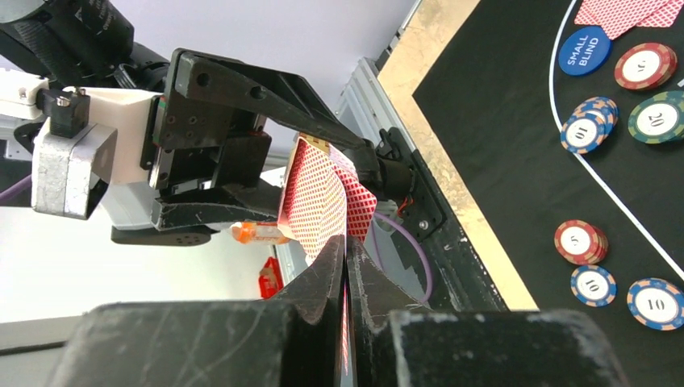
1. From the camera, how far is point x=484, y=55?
46.5 cm
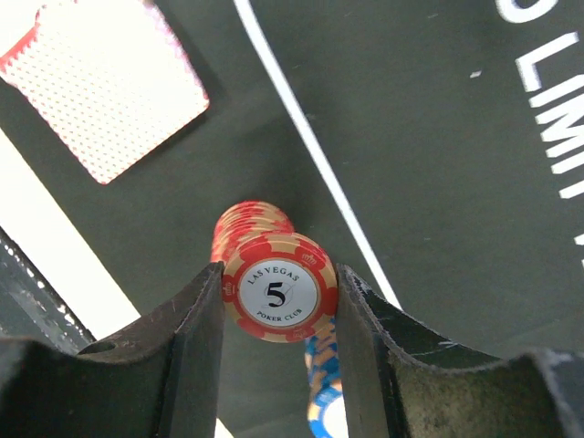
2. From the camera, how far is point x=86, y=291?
21.8 cm
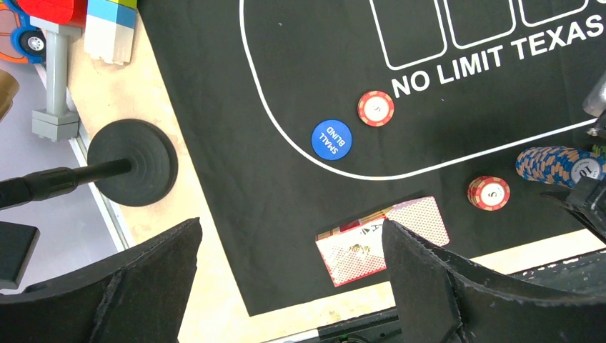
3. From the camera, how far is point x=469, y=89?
35.8 cm
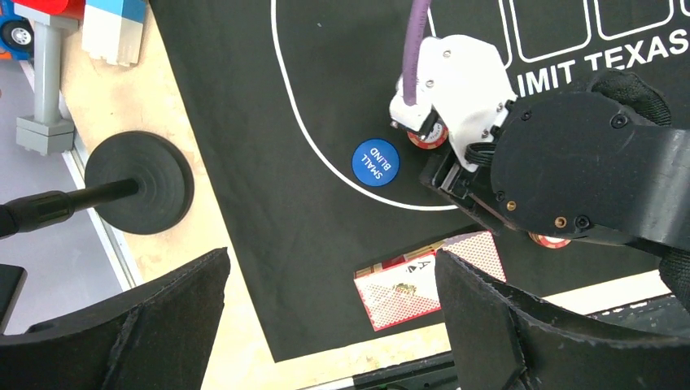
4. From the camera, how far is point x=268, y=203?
37.7 cm
